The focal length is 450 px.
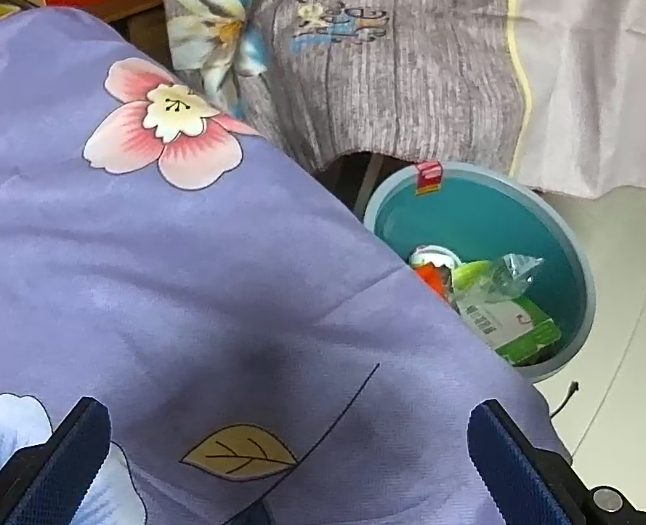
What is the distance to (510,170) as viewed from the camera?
1.643ft

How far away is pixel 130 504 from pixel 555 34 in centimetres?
66.8

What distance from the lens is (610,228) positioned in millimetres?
1080

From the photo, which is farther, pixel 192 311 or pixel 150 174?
pixel 150 174

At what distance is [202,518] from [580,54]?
2.166 feet

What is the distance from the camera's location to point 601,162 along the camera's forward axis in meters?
0.512

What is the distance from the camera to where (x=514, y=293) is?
16.55 inches

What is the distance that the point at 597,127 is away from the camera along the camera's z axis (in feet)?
1.638

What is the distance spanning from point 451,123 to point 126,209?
34.3cm

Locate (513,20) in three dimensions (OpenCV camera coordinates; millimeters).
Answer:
(254, -316, 485)

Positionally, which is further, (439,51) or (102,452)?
(439,51)

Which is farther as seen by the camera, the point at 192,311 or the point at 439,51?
the point at 439,51

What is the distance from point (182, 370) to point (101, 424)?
0.399ft

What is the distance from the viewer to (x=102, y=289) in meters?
0.238

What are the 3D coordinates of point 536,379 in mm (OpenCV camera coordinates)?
(169, 89, 312)

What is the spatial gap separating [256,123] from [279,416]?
0.505m

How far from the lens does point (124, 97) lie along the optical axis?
31.5cm

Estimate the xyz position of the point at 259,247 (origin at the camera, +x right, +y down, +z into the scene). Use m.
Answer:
(-0.038, -0.009, 0.265)

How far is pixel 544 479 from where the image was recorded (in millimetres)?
74

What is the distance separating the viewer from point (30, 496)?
0.060m

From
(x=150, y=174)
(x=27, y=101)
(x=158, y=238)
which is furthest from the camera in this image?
(x=27, y=101)

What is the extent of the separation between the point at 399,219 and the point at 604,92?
35.2 centimetres

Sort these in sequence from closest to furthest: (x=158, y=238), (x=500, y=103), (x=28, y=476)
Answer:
(x=28, y=476) < (x=158, y=238) < (x=500, y=103)
